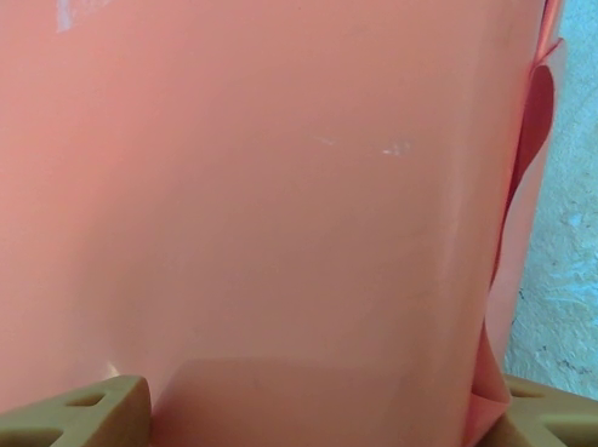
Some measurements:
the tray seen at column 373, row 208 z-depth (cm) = No tray visible.
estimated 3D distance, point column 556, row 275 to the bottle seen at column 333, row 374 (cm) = No bottle visible.
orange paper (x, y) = column 252, row 175
